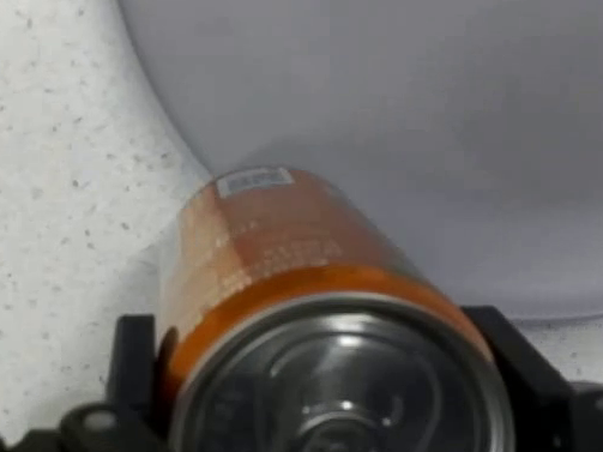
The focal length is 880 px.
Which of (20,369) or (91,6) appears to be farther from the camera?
(20,369)

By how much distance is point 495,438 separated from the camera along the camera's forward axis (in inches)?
5.40

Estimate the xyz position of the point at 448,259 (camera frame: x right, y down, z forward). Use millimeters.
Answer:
(44, 11, 282)

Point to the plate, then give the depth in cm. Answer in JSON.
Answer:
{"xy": [450, 25], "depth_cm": 26.2}

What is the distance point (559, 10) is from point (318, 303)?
16.8 centimetres

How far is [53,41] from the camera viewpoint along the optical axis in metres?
0.249

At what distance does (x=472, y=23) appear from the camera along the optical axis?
0.262 meters

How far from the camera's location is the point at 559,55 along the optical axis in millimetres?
269

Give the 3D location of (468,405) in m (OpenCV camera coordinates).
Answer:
(0.024, 0.027, 0.136)

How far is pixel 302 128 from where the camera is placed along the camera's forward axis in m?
0.264

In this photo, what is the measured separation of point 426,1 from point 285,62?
0.136ft

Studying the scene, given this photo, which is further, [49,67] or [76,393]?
[76,393]

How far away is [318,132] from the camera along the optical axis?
0.265 m

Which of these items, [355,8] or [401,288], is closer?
[401,288]

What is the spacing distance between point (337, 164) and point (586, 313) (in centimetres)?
9.2

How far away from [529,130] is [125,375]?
0.573 ft

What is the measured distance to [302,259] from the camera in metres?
0.138

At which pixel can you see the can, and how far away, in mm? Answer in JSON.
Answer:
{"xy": [301, 228], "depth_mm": 157}

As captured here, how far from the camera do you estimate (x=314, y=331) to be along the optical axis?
5.05 inches
